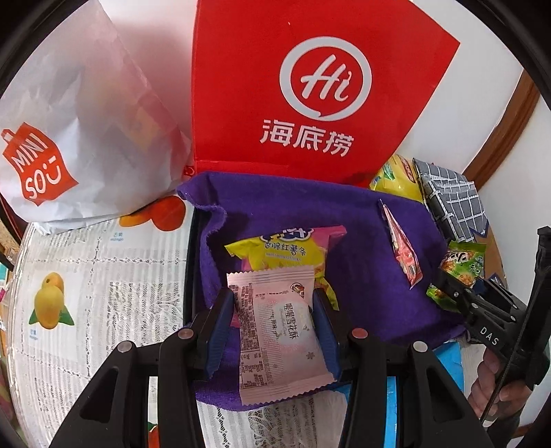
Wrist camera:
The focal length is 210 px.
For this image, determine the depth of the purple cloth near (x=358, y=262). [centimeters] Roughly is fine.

About 23 cm

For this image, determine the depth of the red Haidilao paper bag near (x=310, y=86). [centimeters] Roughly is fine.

About 14 cm

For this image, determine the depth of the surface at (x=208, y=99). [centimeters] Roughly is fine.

About 14 cm

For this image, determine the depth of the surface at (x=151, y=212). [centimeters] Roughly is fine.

About 21 cm

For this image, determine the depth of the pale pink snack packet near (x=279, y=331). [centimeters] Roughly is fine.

About 10 cm

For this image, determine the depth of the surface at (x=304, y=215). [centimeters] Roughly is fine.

About 24 cm

